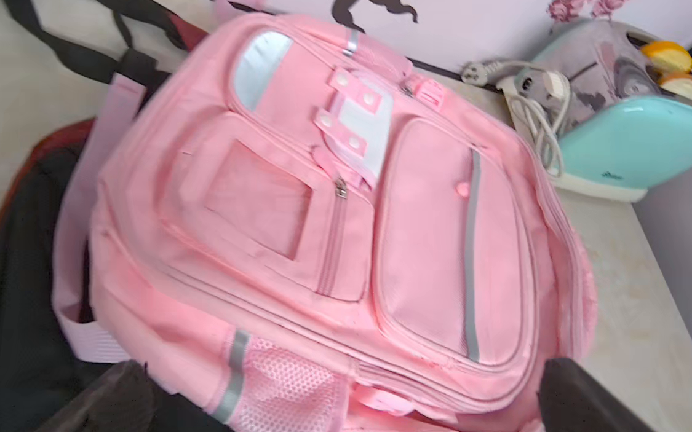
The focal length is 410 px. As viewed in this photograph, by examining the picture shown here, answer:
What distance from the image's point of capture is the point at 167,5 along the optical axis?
18.83 inches

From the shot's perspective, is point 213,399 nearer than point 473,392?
Yes

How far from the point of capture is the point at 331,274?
29.7cm

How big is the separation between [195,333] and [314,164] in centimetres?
15.3

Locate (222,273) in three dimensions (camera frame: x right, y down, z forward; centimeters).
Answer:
(-7.5, 3.1, 25.7)

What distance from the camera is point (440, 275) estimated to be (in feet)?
1.175

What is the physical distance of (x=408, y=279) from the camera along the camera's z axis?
339mm

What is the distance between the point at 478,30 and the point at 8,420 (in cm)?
68.0

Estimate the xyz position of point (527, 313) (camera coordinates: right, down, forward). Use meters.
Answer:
(0.160, 0.077, 0.382)

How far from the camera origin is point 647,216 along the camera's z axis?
0.793 meters

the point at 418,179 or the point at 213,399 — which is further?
the point at 418,179

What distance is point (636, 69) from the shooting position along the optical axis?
52.5 centimetres

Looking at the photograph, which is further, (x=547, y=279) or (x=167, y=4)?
(x=167, y=4)

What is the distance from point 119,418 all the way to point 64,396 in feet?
0.677

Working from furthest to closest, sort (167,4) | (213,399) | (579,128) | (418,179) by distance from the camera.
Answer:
(579,128) → (167,4) → (418,179) → (213,399)

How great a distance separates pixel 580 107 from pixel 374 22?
315mm

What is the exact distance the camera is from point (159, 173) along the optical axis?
0.267 meters

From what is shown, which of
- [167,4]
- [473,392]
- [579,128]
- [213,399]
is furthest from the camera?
[579,128]

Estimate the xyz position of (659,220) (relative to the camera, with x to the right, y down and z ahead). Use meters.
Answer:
(0.574, 0.002, 0.775)

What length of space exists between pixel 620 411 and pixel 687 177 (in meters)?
0.862

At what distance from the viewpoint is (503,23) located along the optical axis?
2.052 feet

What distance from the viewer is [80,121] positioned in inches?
14.41

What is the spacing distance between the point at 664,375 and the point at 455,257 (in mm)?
415
